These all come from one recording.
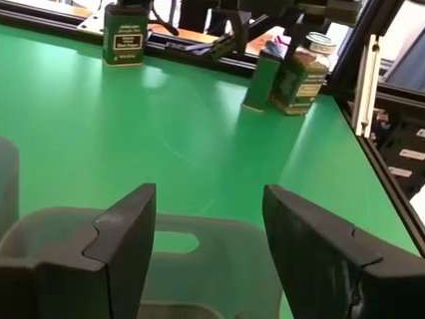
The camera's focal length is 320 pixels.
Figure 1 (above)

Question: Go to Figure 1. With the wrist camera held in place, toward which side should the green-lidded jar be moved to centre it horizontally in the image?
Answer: left

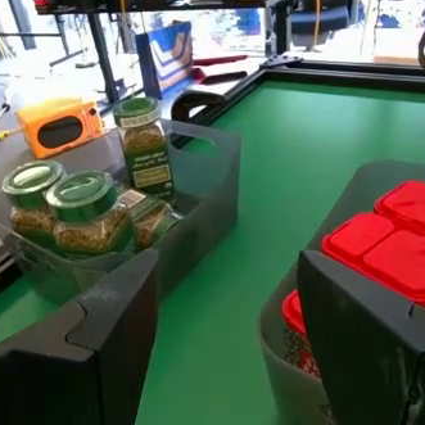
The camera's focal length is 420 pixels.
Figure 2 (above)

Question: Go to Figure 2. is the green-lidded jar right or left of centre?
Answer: left

